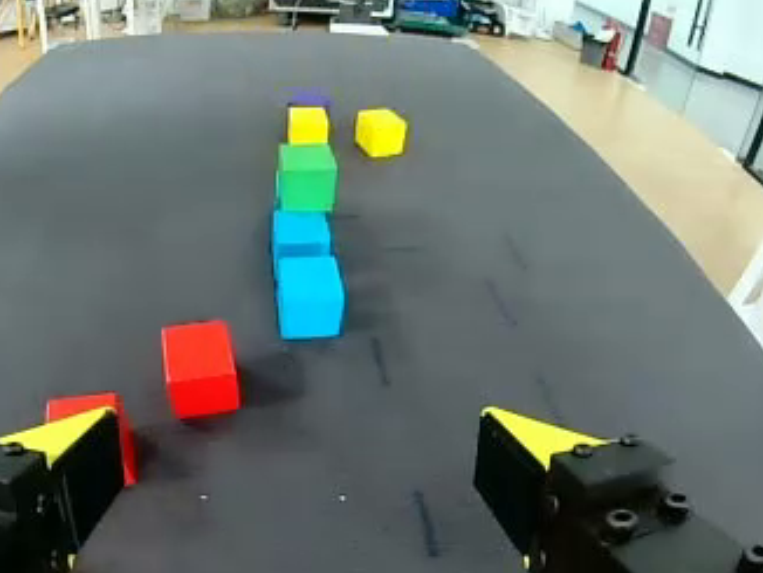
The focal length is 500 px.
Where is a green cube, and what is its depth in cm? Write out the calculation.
Position in the image: (305, 167)
Endpoints: (306, 146), (306, 211)
Apparent size = 211 - 146 = 65 px
True size ≈ 3.8 cm
Depth = focal length * true size / apparent size = 500 * 3.8 / 65 = 29.2 cm
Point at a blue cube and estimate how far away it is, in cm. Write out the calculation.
Position in the image: (310, 284)
Endpoints: (310, 258), (310, 337)
Apparent size = 337 - 258 = 79 px
True size ≈ 4.0 cm
Depth = focal length * true size / apparent size = 500 * 4.0 / 79 = 25.3 cm
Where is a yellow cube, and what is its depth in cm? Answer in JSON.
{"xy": [377, 129], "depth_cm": 39.7}
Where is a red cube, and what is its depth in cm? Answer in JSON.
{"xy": [195, 351], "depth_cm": 20.3}
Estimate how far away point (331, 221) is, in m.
0.334
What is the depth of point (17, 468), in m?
0.061
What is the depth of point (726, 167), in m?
2.357
